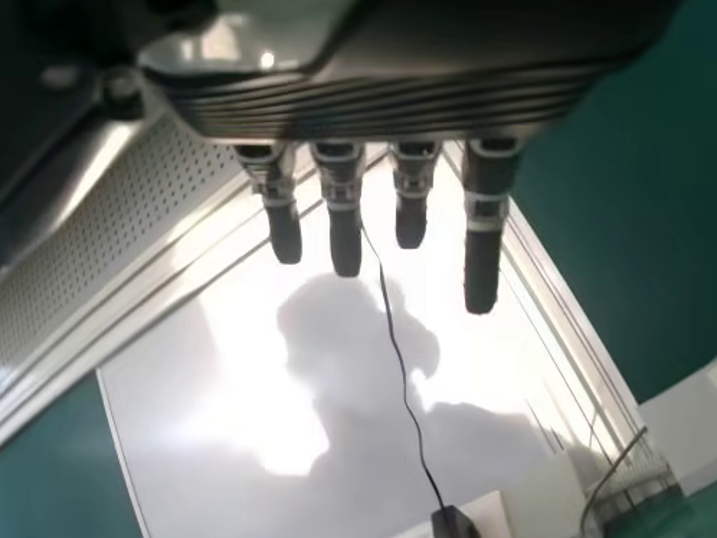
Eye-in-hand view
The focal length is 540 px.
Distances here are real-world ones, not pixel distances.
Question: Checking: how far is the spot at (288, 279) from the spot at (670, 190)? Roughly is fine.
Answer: 21 inches or so.

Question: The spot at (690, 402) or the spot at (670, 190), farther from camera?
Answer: I'd go with the spot at (670, 190).

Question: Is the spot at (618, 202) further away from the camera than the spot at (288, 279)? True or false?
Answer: False.

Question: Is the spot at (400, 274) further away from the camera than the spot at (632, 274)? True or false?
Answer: True.

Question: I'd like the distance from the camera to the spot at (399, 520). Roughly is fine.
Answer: Depth: 26 inches.

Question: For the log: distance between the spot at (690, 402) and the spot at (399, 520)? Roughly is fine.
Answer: About 15 inches apart.

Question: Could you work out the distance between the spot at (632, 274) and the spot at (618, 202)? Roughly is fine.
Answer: approx 4 inches

